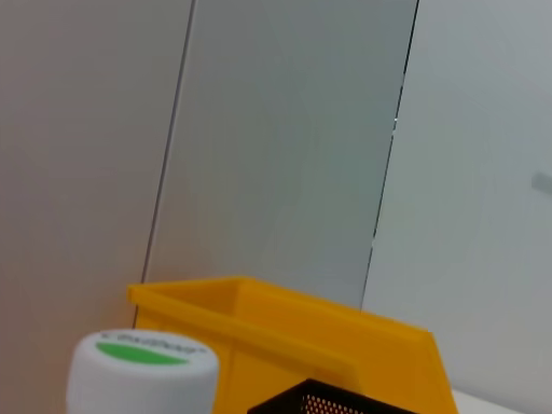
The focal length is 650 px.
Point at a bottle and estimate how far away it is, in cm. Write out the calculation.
Pixel: (138, 382)
Edges: (68, 382), (216, 382)
Apparent span = 216 − 68 = 148 px
Physical span ≈ 3.1 cm
Depth = focal length × physical span / apparent span = 650 × 3.1 / 148 = 13.6 cm
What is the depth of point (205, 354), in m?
0.149
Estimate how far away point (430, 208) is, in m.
0.842
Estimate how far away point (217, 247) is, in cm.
59.1
